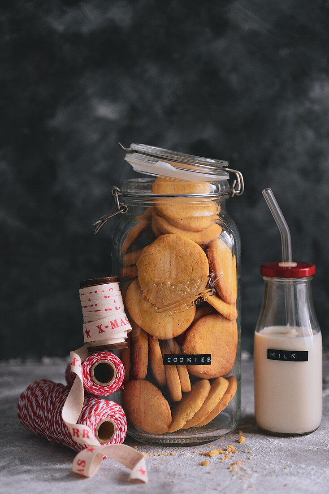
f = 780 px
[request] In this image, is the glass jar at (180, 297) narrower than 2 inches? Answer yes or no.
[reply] no
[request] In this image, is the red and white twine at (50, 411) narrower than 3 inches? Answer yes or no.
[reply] yes
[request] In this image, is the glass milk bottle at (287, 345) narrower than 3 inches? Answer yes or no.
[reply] yes
